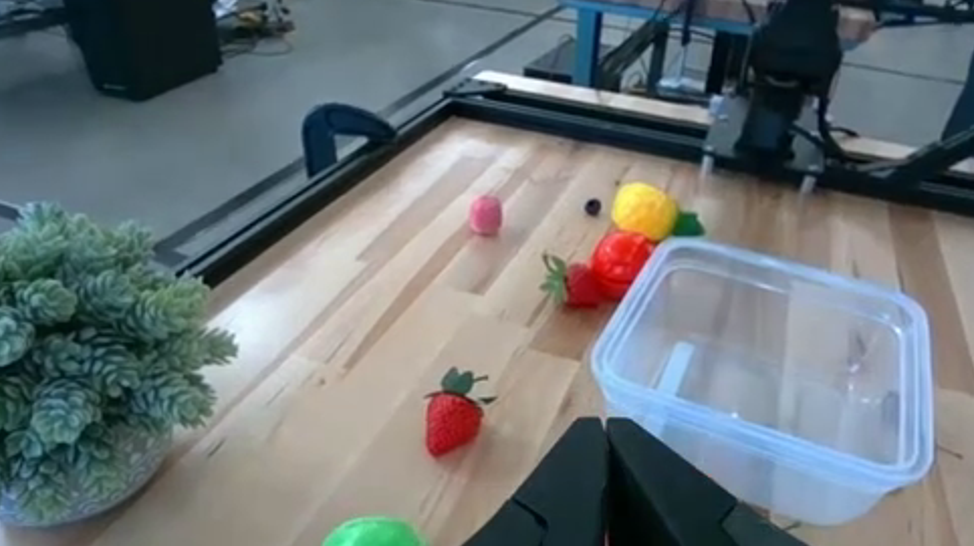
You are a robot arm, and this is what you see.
Suppose the bushy grey-green plant gets nudged to the right in the picture; would it end up more centred? yes
For someone standing across from the camera and looking straight back at it, is the strawberry near <454, 414> to the right or left of the bushy grey-green plant? left
If a point cloud filter discards everything nearer than a cutoff distance, which of the red tomato near <624, 250> or the bushy grey-green plant could survive while the other is cut? the red tomato
Measuring how far the red tomato near <624, 250> is from the strawberry near <454, 414>, with the tape's end hooked on the red tomato near <624, 250>, which way does the tape run across the photo: right or left? left
After applying np.flipud to the image, which would appear lower, the bushy grey-green plant or the red tomato near <624, 250>? the red tomato
If each object's y is its pixel distance from the top edge of the image, which is nearer zero, the strawberry near <454, 414> or the red tomato near <624, 250>? the red tomato
